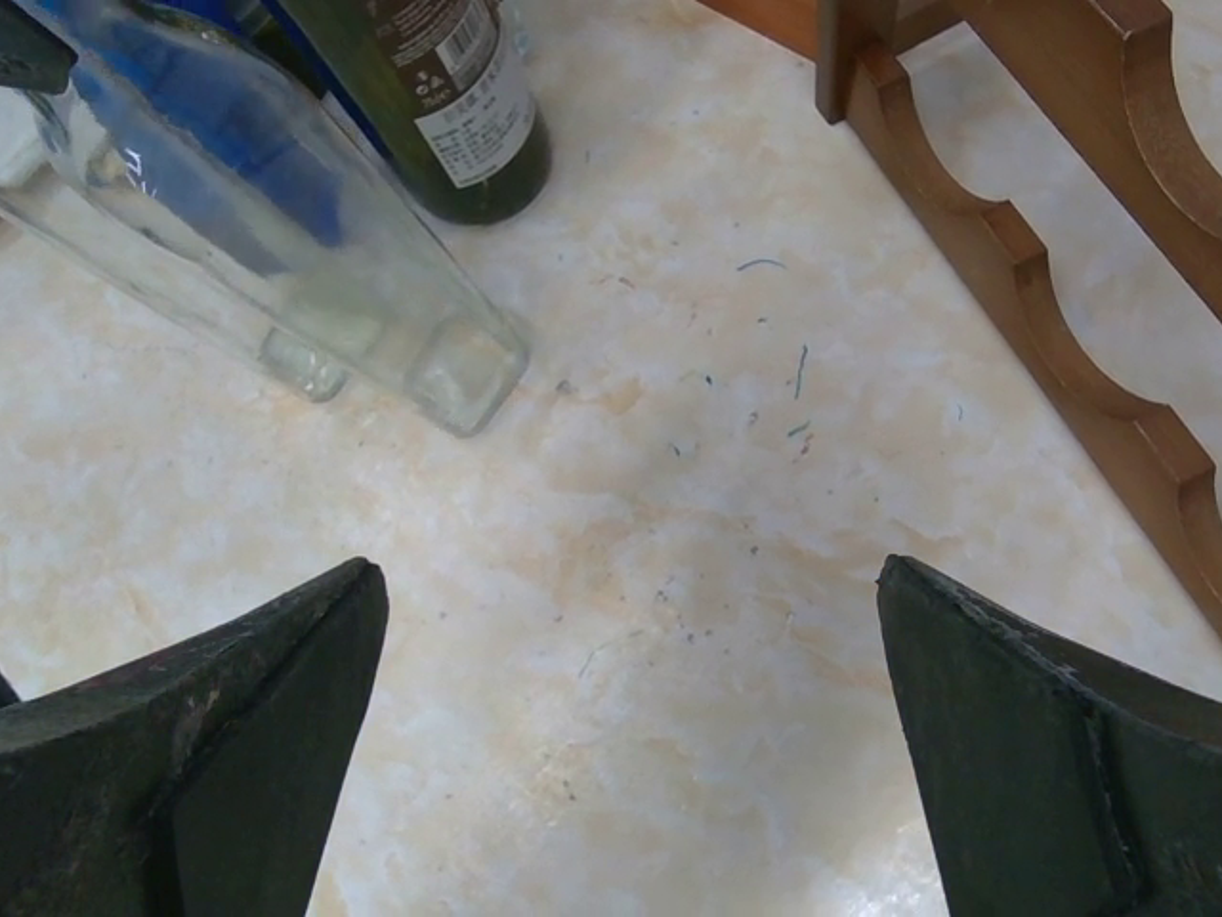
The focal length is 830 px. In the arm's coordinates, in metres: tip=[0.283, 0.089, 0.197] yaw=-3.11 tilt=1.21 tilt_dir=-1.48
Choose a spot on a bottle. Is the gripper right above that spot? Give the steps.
Bottle: pixel (419, 56)
Spot straight below the gripper: (712, 670)
Error right in the image: about -0.092 m
Error up in the image: about 0.204 m
Image right, in the arm's axes = (cos(yaw), sin(yaw)) = (cos(-3.11), sin(-3.11)) = (-1.000, -0.032)
Image up, in the arm's axes = (-sin(yaw), cos(yaw)) = (0.032, -1.000)
Move = error right * image right + error up * image up = -0.092 * (-1.000, -0.032) + 0.204 * (0.032, -1.000) = (0.099, -0.201) m
New position = tip + move = (0.283, 0.089) + (0.099, -0.201) = (0.382, -0.112) m
Distance to move = sqrt(0.099^2 + (-0.201)^2) = 0.224 m
Lined up (within 0.02 m)? 0.224 >= 0.02, so no
